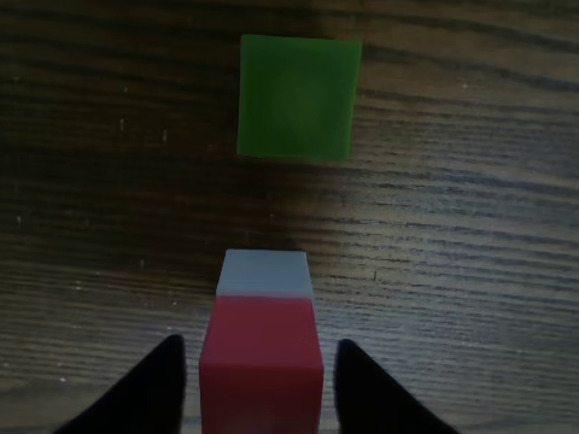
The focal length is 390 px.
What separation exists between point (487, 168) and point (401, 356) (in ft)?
0.230

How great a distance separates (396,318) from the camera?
137 mm

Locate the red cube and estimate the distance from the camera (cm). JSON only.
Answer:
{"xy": [261, 374], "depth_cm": 7.8}

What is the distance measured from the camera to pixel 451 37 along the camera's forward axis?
0.110 m

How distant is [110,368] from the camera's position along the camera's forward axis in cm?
13.8

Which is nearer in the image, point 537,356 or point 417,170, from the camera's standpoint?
point 417,170

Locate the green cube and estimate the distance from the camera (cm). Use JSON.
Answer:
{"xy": [299, 97], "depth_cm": 8.8}

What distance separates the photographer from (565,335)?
0.143 metres

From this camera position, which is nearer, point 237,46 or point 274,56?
point 274,56

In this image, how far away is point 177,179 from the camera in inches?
4.62

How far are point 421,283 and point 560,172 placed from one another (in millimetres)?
52

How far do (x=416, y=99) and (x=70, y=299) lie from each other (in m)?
0.128

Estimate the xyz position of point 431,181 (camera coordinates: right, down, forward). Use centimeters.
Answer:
(4.3, -1.1, 12.3)

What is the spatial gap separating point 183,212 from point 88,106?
4.2cm

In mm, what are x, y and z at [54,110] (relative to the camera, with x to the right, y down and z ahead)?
(-69, -31, 109)

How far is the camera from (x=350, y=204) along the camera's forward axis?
123 mm

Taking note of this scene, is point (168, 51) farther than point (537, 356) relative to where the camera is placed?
No

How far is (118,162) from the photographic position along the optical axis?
0.115 m

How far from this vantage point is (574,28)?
111 millimetres
